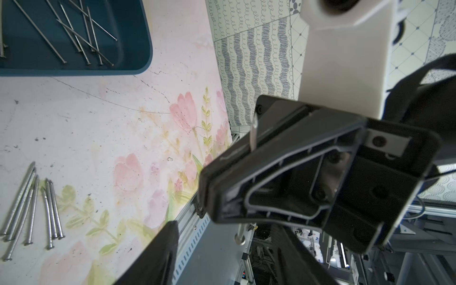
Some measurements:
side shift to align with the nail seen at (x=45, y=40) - 8.8 in to the left.
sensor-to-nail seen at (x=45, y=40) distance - 7.8 in.
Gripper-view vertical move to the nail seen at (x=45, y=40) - Up.
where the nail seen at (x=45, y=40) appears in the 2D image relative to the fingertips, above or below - Above.
